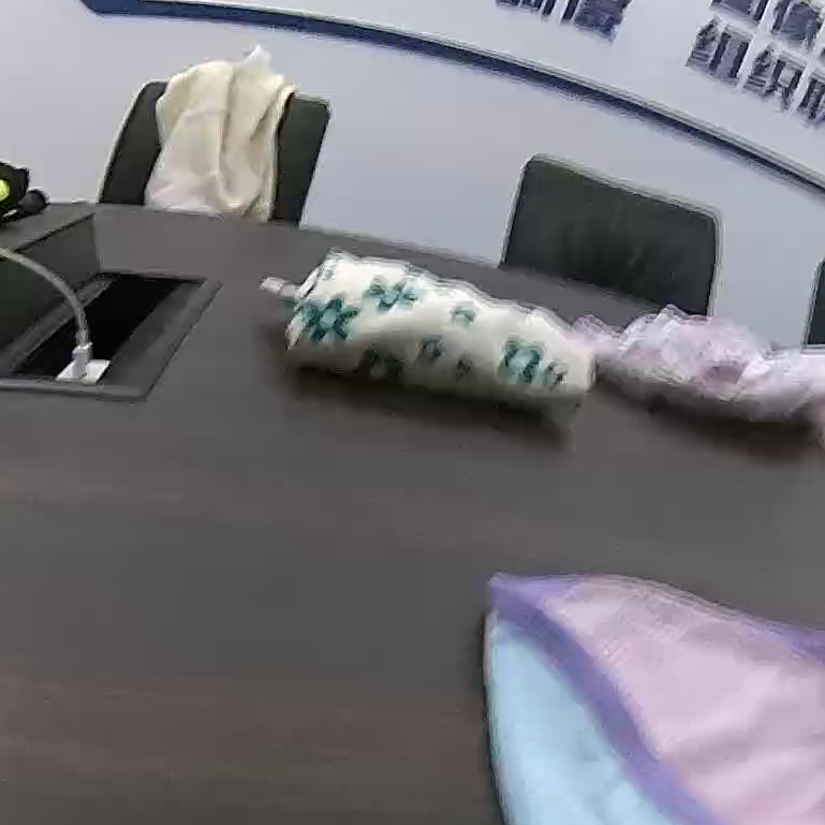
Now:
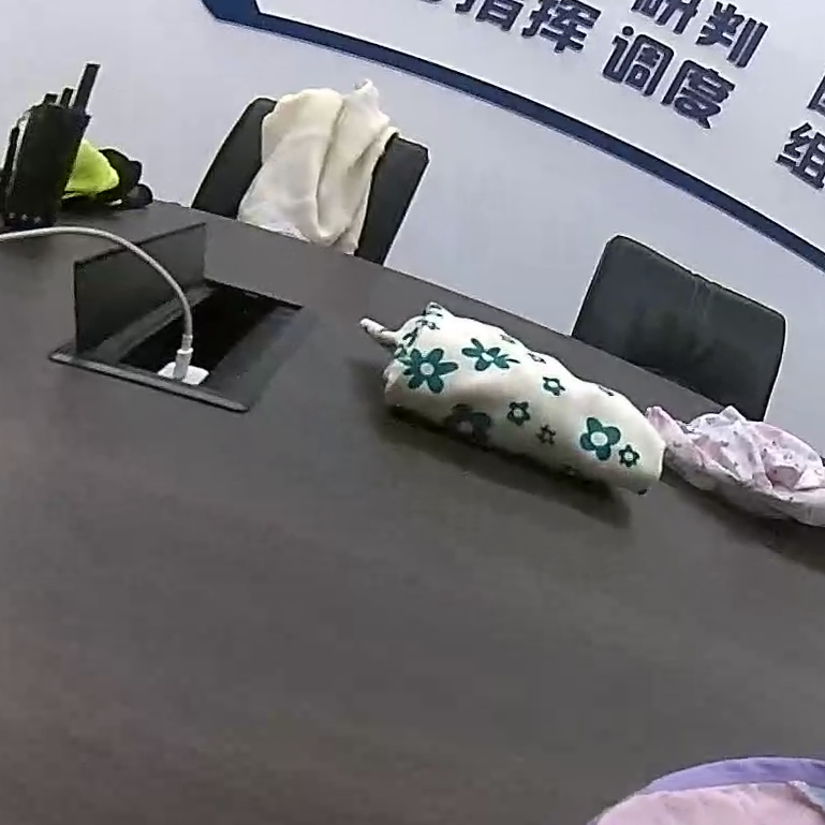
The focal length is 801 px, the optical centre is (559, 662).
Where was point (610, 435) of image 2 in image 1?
[530, 357]
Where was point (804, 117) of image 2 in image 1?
[709, 15]
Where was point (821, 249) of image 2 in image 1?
[743, 144]
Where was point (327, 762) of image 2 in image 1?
[243, 757]
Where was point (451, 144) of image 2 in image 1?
[351, 94]
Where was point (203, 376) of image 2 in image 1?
[102, 369]
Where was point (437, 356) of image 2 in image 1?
[337, 304]
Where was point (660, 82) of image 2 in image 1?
[556, 0]
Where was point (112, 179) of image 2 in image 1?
[1, 191]
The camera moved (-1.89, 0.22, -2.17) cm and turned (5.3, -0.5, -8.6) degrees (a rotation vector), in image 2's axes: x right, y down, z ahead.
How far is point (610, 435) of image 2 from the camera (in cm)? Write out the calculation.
Same point in image 1: (530, 357)
Lens distortion: too large to triangulate
Depth ≈ 48.1 cm
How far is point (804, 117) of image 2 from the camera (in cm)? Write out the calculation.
Same point in image 1: (709, 15)
Lens distortion: too large to triangulate
Depth ≈ 218.1 cm
